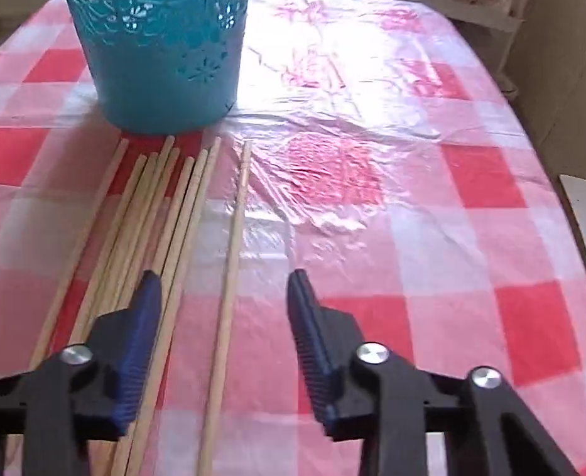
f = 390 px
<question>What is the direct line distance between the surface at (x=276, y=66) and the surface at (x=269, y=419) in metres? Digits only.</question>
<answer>0.258</answer>
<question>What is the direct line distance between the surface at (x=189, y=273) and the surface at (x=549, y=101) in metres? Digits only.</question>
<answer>1.008</answer>
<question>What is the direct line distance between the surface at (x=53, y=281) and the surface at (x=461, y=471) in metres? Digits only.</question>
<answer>0.189</answer>
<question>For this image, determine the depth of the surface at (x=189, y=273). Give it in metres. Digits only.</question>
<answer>0.183</answer>
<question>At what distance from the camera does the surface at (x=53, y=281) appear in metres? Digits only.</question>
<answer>0.168</answer>
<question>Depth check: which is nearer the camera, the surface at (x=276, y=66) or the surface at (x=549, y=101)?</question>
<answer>surface at (x=276, y=66)</answer>
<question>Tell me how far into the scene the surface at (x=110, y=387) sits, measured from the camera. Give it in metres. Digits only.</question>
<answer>0.070</answer>
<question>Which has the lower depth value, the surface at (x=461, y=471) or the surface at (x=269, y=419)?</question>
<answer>surface at (x=461, y=471)</answer>
